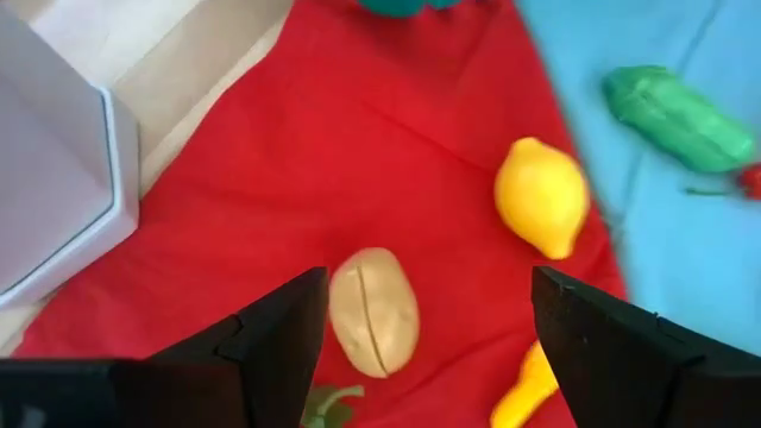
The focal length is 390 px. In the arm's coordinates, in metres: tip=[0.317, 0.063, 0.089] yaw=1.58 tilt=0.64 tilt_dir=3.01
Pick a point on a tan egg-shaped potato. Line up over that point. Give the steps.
Tan egg-shaped potato: pixel (373, 302)
Where the gripper would land: (395, 300)
Error right in the picture ~ -0.009 m
Error up in the picture ~ -0.001 m
Picture right, in the arm's axes = (cos(yaw), sin(yaw)) = (cos(1.58), sin(1.58)) = (-0.009, 1.000)
Picture up, in the arm's axes = (-sin(yaw), cos(yaw)) = (-1.000, -0.009)
Move = error right * picture right + error up * picture up = -0.009 * (-0.009, 1.000) + (-0.001) * (-1.000, -0.009) = (0.001, -0.009) m
New position = tip + move = (0.317, 0.063) + (0.001, -0.009) = (0.318, 0.054) m
Distance to move = sqrt(0.001**2 + (-0.009)**2) = 0.009 m
Lined up already (within 0.02 m)? 0.009 < 0.02, so yes
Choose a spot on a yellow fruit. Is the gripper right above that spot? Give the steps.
Yellow fruit: pixel (540, 184)
Where the gripper would land: (395, 300)
Error right in the picture ~ 0.071 m
Error up in the picture ~ 0.055 m
Picture right, in the arm's axes = (cos(yaw), sin(yaw)) = (cos(1.58), sin(1.58)) = (-0.009, 1.000)
Picture up, in the arm's axes = (-sin(yaw), cos(yaw)) = (-1.000, -0.009)
Move = error right * picture right + error up * picture up = 0.071 * (-0.009, 1.000) + 0.055 * (-1.000, -0.009) = (-0.056, 0.071) m
New position = tip + move = (0.317, 0.063) + (-0.056, 0.071) = (0.261, 0.134) m
Distance to move = sqrt((-0.056)**2 + 0.071**2) = 0.090 m
Lined up (within 0.02 m)? 0.090 >= 0.02, so no
